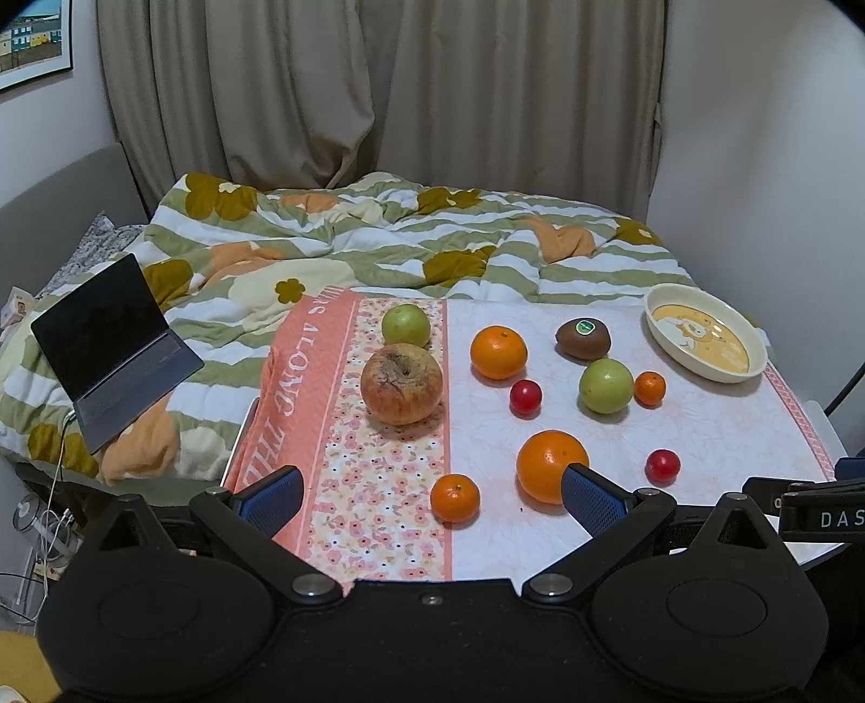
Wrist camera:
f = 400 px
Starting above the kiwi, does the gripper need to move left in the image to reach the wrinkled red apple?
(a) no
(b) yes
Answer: (b)
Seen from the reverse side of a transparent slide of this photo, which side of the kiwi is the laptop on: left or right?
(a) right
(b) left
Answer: (a)
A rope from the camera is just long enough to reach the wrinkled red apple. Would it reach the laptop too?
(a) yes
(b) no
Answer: (b)
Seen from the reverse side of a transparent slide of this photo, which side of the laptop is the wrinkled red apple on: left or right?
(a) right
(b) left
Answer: (b)
